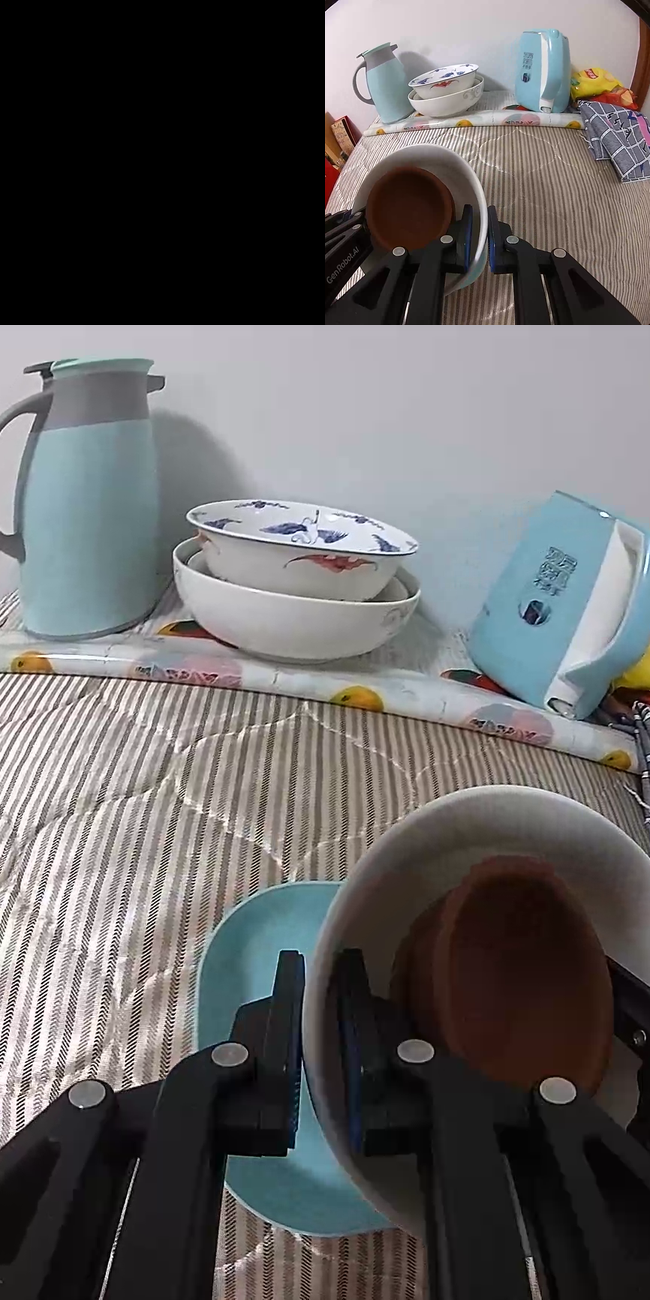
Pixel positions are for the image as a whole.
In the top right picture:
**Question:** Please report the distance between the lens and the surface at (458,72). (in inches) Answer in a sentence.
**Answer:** The surface at (458,72) has a depth from the camera of 15.3 in.

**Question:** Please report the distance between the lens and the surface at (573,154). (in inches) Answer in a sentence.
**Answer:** The surface at (573,154) has a depth from the camera of 10.7 in.

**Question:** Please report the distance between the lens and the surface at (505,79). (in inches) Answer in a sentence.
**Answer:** The surface at (505,79) has a depth from the camera of 16.9 in.

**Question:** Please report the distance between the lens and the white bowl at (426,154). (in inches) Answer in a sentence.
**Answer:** The white bowl at (426,154) has a depth from the camera of 4.9 in.

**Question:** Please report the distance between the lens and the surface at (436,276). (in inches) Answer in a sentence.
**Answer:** The surface at (436,276) has a depth from the camera of 1.9 in.

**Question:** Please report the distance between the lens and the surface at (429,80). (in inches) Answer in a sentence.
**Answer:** The surface at (429,80) has a depth from the camera of 14.9 in.

